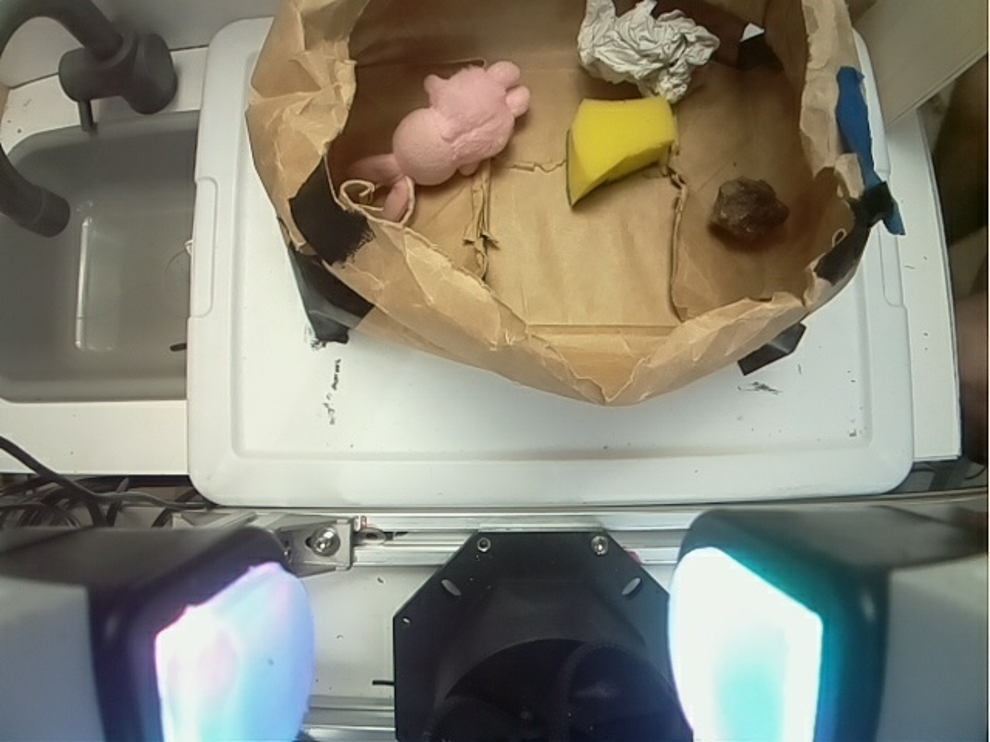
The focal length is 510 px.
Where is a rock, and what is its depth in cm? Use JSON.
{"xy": [751, 211], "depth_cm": 25.6}
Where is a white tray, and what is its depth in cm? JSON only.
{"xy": [542, 435], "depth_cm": 28.2}
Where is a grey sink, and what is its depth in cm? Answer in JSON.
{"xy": [93, 263], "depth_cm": 38.9}
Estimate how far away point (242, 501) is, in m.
0.288
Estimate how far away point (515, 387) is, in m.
0.285
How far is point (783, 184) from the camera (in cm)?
27.2
